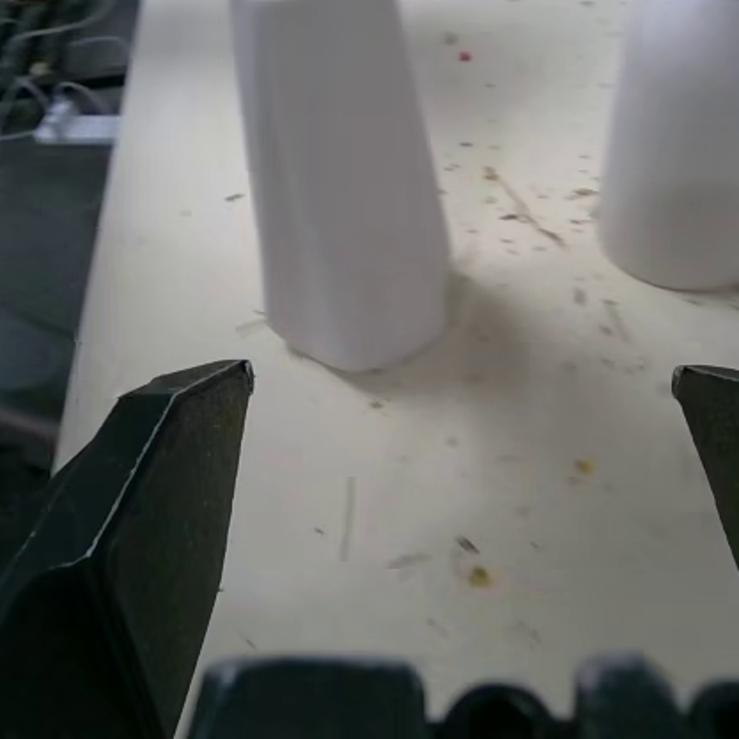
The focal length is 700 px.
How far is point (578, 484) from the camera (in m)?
0.232
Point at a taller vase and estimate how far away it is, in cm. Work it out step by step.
Pixel: (337, 155)
Edges: (248, 165), (427, 143)
Size in pixels = √((427 - 248)² + (165 - 143)²) = 180 px
Real size ≈ 5.4 cm
Distance = focal length × real size / size in pixels = 700 × 5.4 / 180 = 21.0 cm
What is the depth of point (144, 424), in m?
0.071
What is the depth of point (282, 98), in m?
0.181
